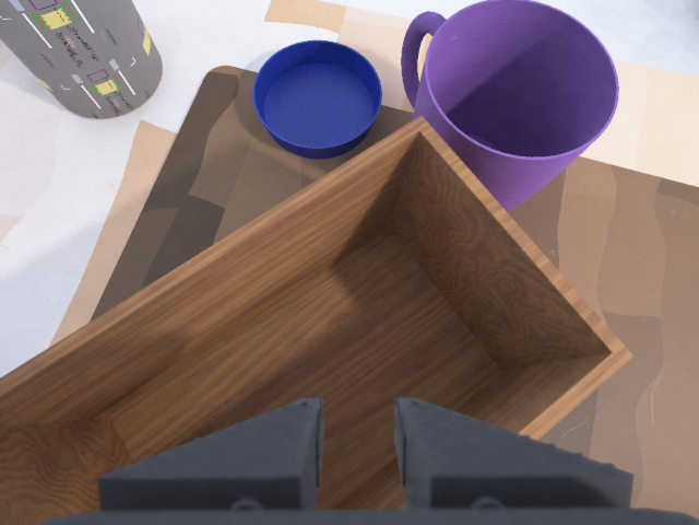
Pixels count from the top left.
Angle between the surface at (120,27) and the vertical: 0°
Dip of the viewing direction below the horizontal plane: 73°
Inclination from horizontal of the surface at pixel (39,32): 90°
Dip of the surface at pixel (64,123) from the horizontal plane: 0°
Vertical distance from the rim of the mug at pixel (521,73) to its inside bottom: 9.5 centimetres
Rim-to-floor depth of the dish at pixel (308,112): 1.6 centimetres
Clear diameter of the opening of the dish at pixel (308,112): 8.0 centimetres
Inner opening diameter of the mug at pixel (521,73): 8.3 centimetres
